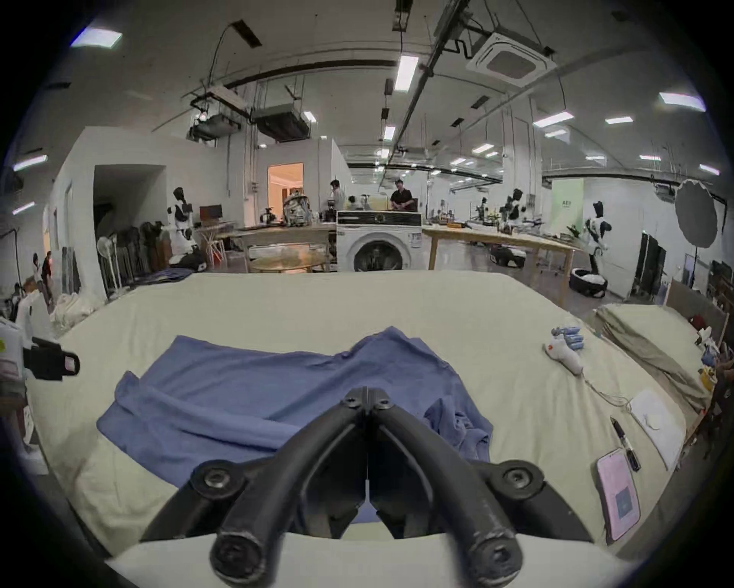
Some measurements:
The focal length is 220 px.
How far off is the surface at (212, 387) from whoever took this picture? -> 310mm
How much more remote from the camera is the surface at (231, 260) than the surface at (462, 390)? -> 3658mm
Length of the straight line joining the surface at (525, 209) and the surface at (198, 318)? -> 4729mm
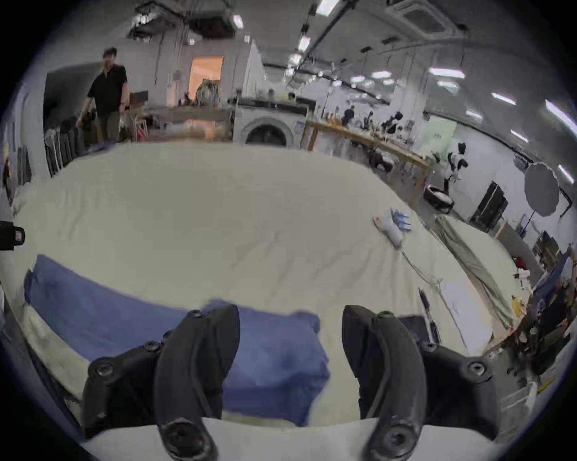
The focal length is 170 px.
How far off is the surface at (438, 290) from whoever took this picture? -> 313mm
How much more remote from the camera is the surface at (365, 125) than the surface at (230, 195)? -> 4846mm
Length of the straight line joining the surface at (230, 195) and the surface at (255, 259)? -> 238mm
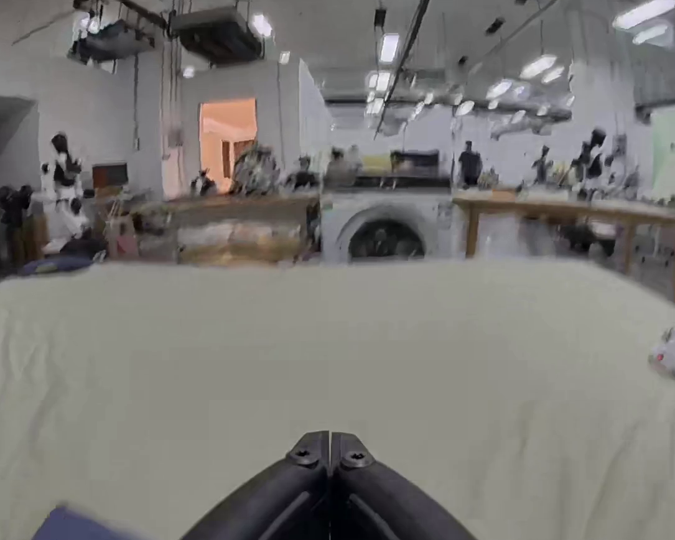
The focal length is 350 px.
How far off is the surface at (478, 310) from whoever took this picture? -> 682mm
How much more remote from the camera is the surface at (363, 82) than the surface at (628, 376)? -> 7392mm
Length of the straight line joining the surface at (363, 82) and the surface at (628, 376)? -> 8758mm
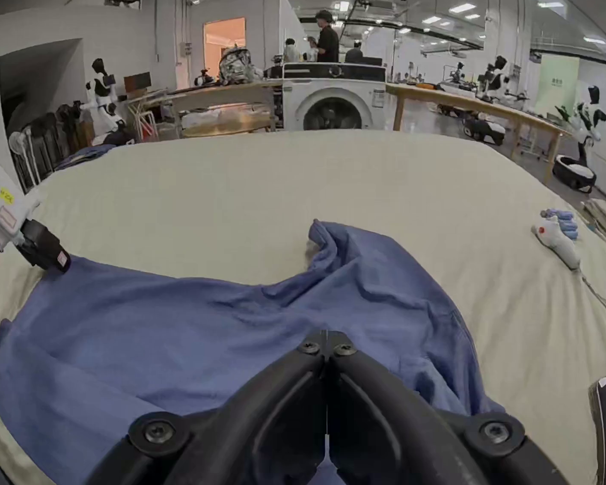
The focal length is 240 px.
How far off is the surface at (268, 205) from whoever took this picture? -> 432mm
How much more remote from the camera is the surface at (472, 108) than the surface at (203, 368)? -> 952mm
Length of the straight line joining the surface at (489, 236) and the surface at (281, 314)? -> 366mm
